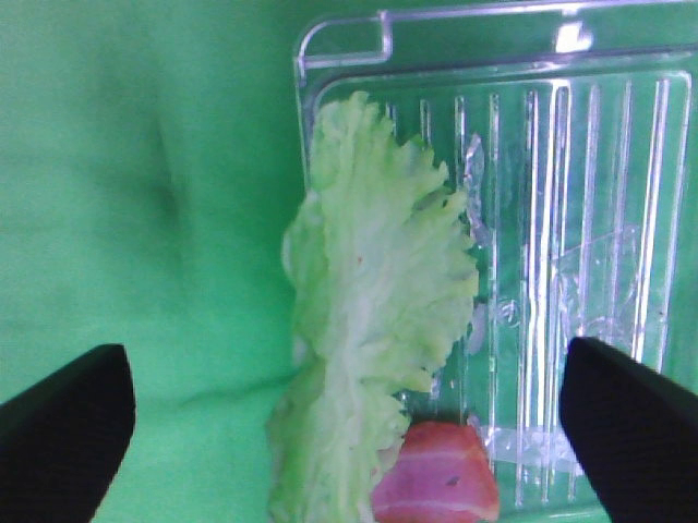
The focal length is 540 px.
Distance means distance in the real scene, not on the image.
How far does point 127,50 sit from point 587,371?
147 mm

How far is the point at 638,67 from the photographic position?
17.1 cm

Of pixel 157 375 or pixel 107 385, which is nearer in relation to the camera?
pixel 107 385

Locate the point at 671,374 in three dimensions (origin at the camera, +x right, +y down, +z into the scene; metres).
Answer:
(0.122, 0.051, 0.204)

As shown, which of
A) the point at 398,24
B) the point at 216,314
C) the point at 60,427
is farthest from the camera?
the point at 216,314

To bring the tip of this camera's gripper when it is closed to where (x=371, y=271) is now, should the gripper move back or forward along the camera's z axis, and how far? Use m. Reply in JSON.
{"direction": "forward", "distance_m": 0.040}

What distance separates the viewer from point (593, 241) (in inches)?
7.39

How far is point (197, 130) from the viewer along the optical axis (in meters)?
0.165

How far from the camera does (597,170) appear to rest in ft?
0.592

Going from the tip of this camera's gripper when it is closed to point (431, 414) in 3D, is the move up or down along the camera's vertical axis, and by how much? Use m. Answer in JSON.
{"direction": "down", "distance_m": 0.034}

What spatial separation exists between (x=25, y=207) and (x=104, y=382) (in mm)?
88

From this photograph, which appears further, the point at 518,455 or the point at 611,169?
the point at 518,455

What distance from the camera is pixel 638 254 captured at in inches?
7.50

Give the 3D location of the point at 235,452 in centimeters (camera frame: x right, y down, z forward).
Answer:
(-4.1, 7.9, 19.9)

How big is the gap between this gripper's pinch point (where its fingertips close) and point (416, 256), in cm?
6.4

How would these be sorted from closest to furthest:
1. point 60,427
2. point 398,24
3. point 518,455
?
point 60,427 → point 398,24 → point 518,455

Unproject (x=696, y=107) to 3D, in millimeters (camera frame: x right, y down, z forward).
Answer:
(112, -42, 174)

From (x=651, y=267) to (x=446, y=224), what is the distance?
77 mm

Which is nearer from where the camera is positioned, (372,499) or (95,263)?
(95,263)

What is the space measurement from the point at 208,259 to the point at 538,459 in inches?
5.77

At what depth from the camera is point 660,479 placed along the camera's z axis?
0.291 feet

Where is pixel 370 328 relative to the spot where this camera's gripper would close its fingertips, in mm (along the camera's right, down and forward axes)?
(7, -4, 42)

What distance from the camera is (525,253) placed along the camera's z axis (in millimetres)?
186

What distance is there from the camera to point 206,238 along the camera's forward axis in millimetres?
175

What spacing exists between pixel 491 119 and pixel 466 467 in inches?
4.97

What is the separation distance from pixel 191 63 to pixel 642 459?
0.148m

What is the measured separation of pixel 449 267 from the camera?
0.182 metres
